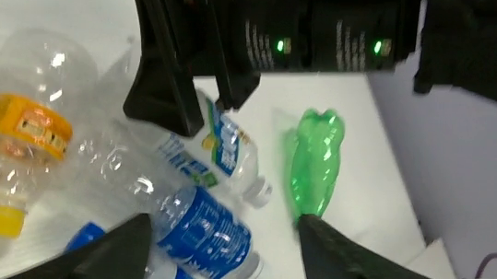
> Say whether the arm needs to shift left or right to align with the green bottle.
The green bottle? right.
> How far away from the viewer does the green bottle sit?
Maybe 0.457 m.
